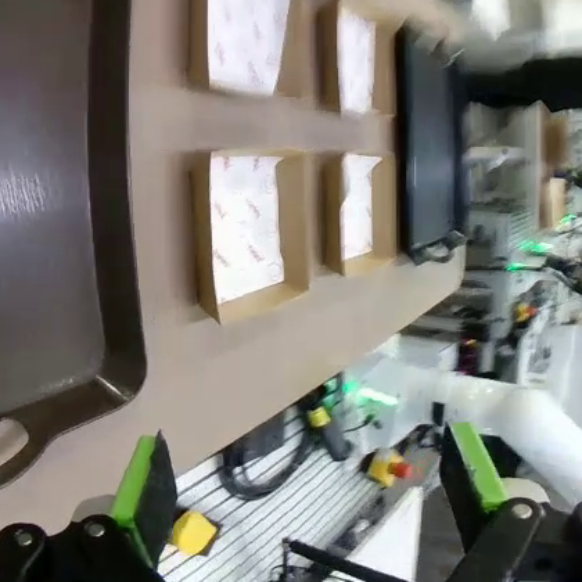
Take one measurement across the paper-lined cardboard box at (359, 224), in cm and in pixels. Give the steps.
Physical size ≈ 15.2 cm
Endpoints: (358, 154), (361, 273)
Apparent size = sqrt((361 - 358)^2 + (273 - 154)^2) = 119 px
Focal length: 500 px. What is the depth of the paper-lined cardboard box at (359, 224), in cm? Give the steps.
Depth = focal length * physical size / apparent size = 500 * 15.2 / 119 = 63.9 cm
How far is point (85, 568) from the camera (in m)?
0.084
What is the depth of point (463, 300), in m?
2.504
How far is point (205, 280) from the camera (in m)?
0.414
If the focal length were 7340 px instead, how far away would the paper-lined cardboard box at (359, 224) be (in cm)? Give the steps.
Depth = focal length * physical size / apparent size = 7340 * 15.2 / 119 = 937.5 cm
